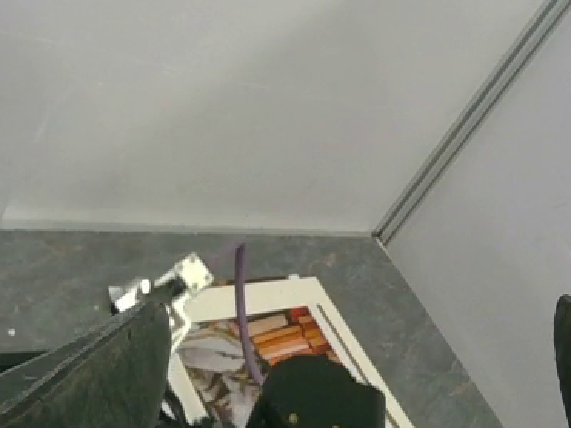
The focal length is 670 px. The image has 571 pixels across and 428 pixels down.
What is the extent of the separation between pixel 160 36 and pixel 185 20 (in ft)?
0.104

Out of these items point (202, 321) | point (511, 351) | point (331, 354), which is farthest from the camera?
point (511, 351)

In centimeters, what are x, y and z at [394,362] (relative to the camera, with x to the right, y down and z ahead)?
(16.1, 21.8, 95.8)

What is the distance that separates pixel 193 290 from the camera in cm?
39.6

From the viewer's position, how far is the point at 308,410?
0.325 metres

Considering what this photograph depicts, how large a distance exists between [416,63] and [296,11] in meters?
0.228

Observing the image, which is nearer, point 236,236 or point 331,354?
point 331,354

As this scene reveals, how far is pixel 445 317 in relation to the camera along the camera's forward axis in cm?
109.9

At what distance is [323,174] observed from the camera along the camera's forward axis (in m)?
1.040

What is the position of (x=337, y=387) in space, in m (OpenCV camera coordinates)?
(0.028, 0.089, 0.341)

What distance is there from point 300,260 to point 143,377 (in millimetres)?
899

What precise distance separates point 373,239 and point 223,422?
519 mm

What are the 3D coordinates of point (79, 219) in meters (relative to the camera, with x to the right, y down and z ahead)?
(-0.259, 0.008, 0.886)

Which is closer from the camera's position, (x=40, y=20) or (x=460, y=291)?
(x=40, y=20)

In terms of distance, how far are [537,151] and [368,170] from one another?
10.56 inches

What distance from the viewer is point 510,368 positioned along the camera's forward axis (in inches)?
39.19

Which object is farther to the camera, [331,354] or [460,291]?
[460,291]

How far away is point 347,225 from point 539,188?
34.0 cm

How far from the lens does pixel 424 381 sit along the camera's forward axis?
3.135 ft

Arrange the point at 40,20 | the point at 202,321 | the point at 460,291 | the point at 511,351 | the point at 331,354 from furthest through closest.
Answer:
the point at 460,291
the point at 511,351
the point at 331,354
the point at 202,321
the point at 40,20

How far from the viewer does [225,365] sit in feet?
2.656

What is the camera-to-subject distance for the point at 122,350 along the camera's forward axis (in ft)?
0.404

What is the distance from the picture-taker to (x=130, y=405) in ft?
0.414
